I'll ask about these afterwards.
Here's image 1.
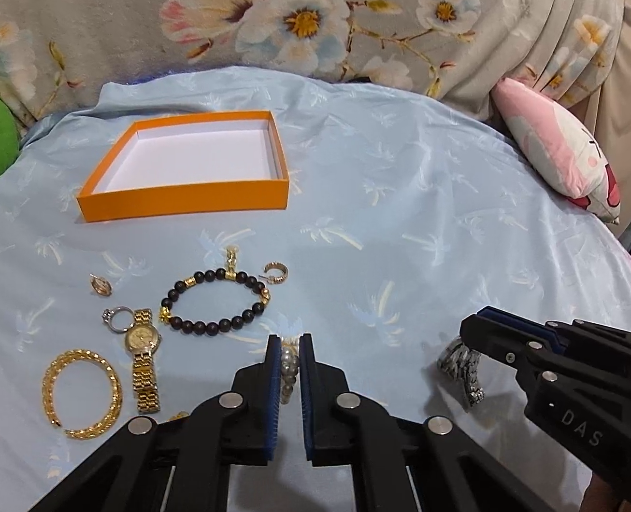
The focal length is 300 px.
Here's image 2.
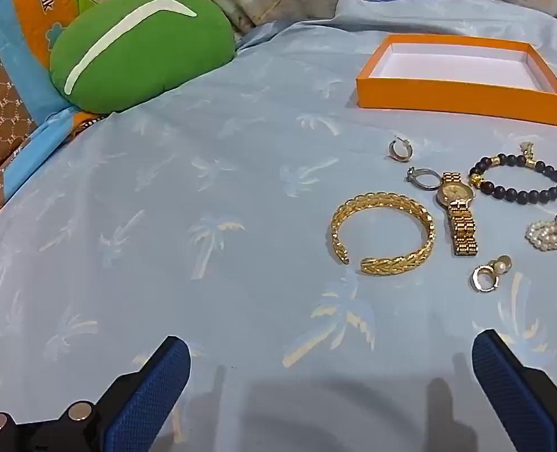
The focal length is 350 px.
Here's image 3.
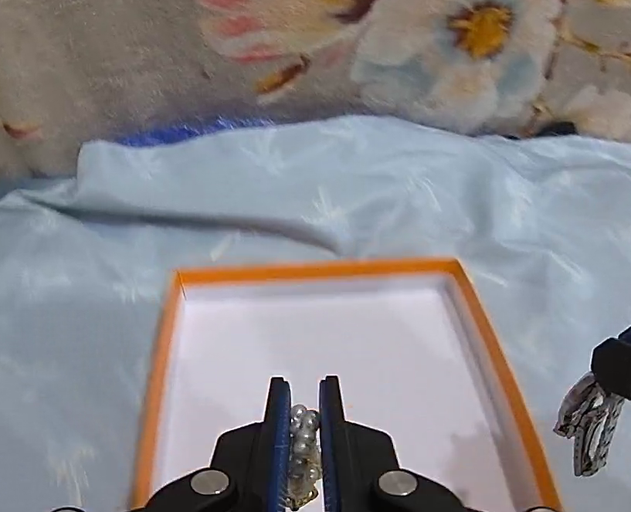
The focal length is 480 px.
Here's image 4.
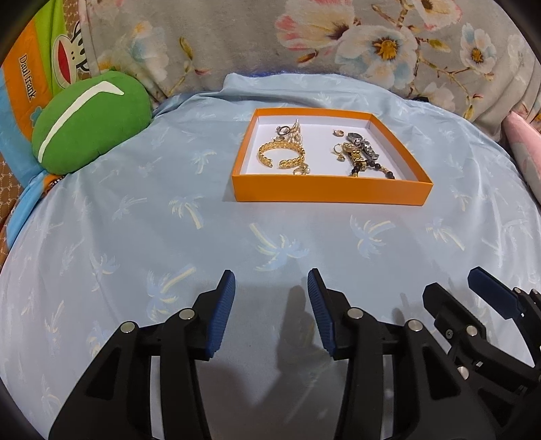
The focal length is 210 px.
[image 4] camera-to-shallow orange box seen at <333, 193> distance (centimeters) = 19
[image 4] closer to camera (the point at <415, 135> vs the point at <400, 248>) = point at <400, 248>
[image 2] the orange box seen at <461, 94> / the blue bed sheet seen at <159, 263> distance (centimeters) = 27
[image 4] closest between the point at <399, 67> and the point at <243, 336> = point at <243, 336>
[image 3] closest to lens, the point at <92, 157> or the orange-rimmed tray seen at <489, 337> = orange-rimmed tray seen at <489, 337>
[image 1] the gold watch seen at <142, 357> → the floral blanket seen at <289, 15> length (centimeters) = 57
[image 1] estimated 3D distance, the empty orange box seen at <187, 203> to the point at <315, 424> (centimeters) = 23
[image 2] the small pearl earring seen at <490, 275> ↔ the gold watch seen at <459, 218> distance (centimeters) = 4
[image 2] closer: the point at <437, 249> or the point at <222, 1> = point at <437, 249>
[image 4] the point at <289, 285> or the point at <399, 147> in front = point at <289, 285>
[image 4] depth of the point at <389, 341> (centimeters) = 6
